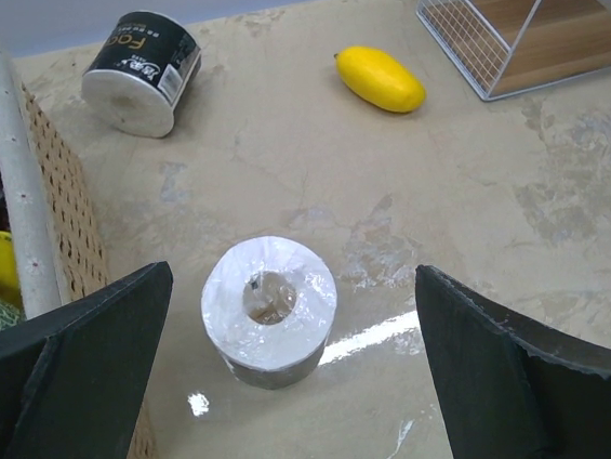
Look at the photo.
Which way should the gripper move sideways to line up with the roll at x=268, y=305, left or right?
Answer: left
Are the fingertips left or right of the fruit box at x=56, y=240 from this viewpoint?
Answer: right
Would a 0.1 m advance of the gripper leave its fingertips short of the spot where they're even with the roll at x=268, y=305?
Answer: No.
